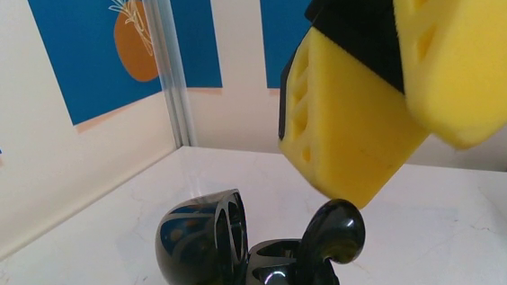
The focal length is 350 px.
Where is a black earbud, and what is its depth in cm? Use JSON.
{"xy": [334, 236], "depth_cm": 8.1}
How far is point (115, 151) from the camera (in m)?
0.706
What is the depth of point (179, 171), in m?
0.719
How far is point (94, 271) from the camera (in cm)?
46.0
